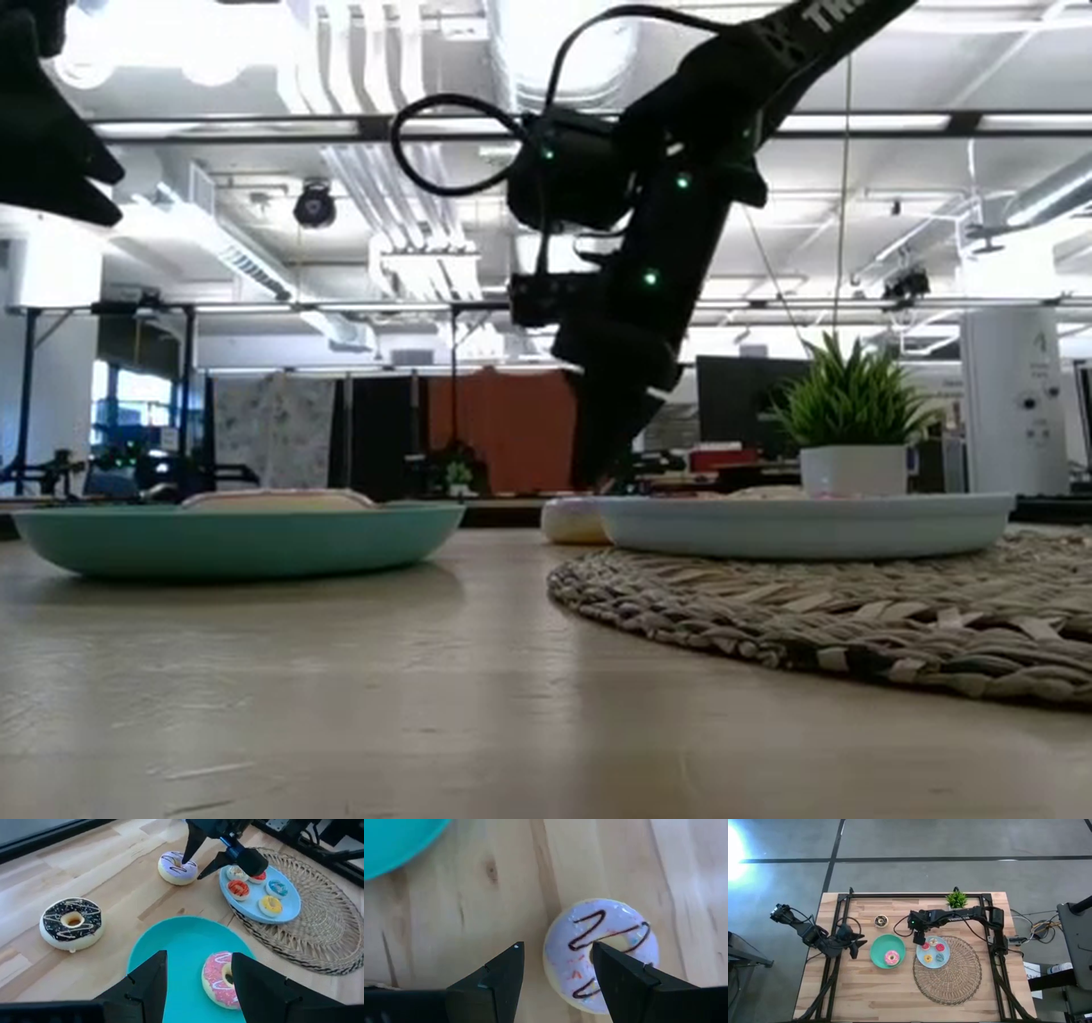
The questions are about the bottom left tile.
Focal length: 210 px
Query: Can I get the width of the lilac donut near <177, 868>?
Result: 76mm
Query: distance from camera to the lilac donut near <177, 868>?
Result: 389mm
